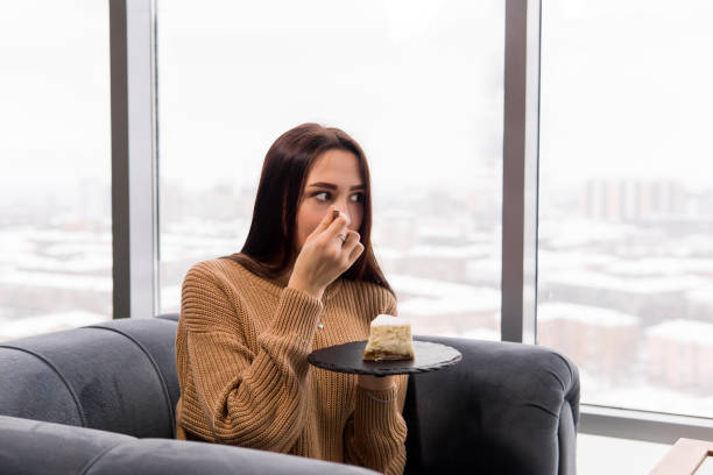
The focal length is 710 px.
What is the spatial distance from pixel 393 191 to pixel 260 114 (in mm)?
558

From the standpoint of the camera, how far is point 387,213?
2.22m

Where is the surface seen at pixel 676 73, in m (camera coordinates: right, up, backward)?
(0.86, 0.44, -1.90)

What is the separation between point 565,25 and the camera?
2006mm

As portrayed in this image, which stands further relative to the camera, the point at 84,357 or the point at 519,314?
the point at 519,314

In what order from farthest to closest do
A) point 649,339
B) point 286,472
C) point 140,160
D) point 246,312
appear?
point 140,160 > point 649,339 > point 246,312 > point 286,472

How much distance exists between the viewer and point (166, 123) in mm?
2533

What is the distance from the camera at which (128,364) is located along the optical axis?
162cm

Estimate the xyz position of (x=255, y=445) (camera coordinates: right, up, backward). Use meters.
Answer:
(-0.18, -0.37, -1.24)

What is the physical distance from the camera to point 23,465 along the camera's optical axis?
914 mm

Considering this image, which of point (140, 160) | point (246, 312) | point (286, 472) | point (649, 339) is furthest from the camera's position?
point (140, 160)

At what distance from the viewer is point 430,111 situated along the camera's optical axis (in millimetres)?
2133

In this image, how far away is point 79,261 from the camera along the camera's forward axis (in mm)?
2691

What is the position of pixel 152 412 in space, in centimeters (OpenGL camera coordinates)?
(-47, -40, -162)

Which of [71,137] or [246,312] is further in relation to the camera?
[71,137]

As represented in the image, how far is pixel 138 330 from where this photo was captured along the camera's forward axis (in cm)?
176

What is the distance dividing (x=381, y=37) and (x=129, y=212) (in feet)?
3.30

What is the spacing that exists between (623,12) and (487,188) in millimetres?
606

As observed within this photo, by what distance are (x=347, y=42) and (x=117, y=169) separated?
88 centimetres

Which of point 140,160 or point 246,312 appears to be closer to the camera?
point 246,312

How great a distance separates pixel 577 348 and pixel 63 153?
1.99 m

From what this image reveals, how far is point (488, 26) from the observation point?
207 cm

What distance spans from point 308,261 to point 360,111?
3.41 ft
